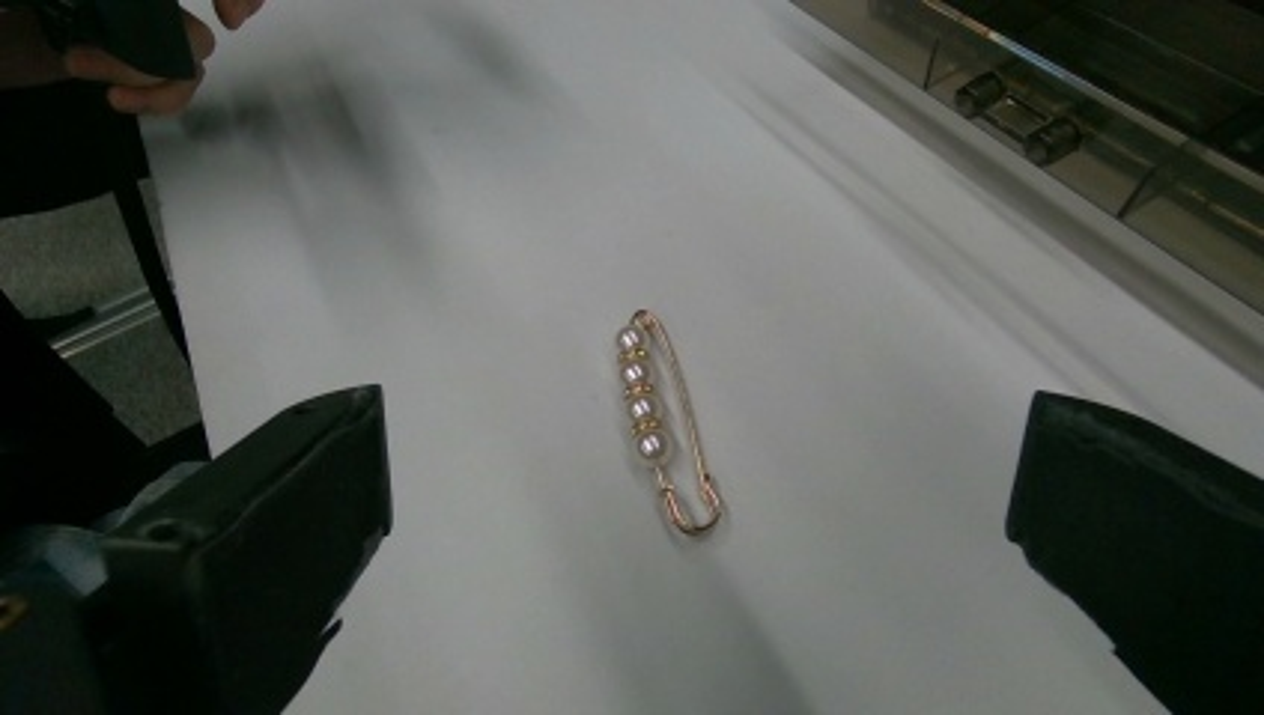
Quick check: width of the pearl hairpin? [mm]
approx. 19 millimetres

